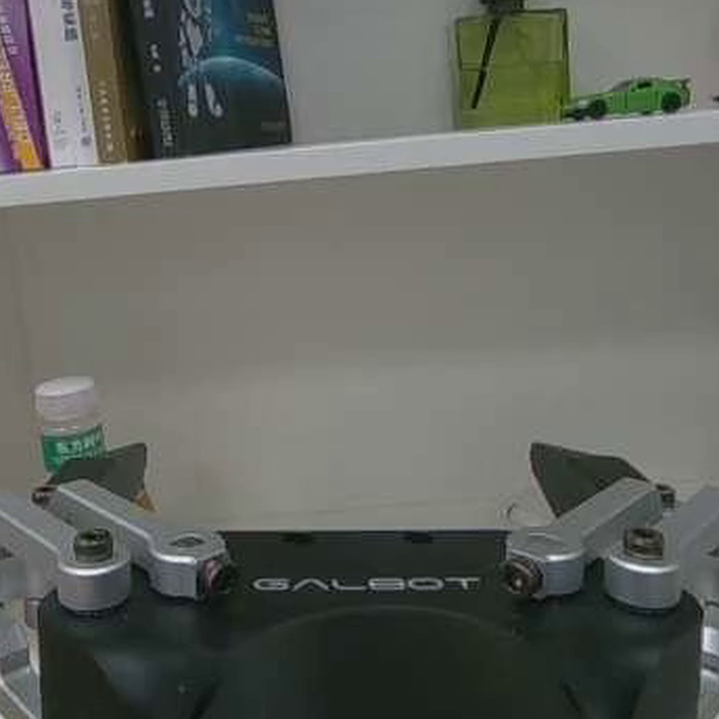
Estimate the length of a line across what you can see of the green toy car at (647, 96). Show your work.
Physical size: about 7.3 cm
Opposite edges: (570, 102), (691, 93)
Size in pixels = sqrt((691 - 570)^2 + (102 - 93)^2) = 121 px
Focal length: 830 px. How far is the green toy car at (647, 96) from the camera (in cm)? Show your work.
Distance from the camera = focal length * physical size / size in pixels = 830 * 7.3 / 121 = 50.1 cm
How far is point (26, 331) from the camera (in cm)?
74.1
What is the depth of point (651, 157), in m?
0.62
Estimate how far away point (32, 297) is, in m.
0.74
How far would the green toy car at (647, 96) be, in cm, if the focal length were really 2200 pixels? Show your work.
Distance from the camera = focal length * physical size / size in pixels = 2200 * 7.3 / 121 = 132.7 cm
